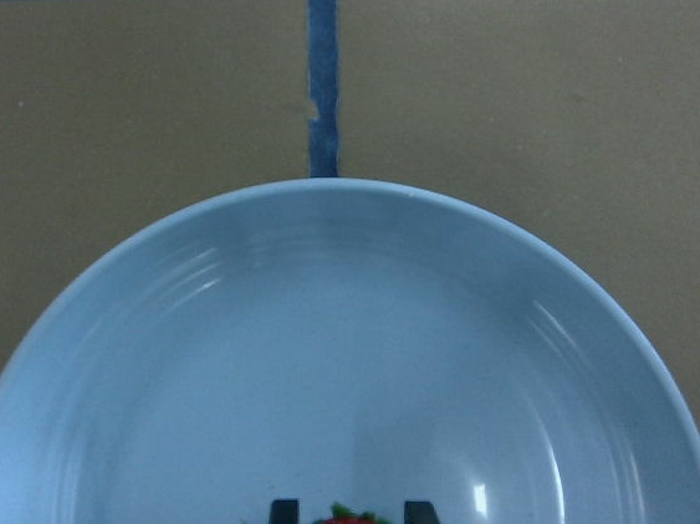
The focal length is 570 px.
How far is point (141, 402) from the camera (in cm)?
17.1
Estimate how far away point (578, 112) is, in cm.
17.6
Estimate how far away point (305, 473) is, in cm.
17.1
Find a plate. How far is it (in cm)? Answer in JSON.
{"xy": [369, 344], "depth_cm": 17.2}
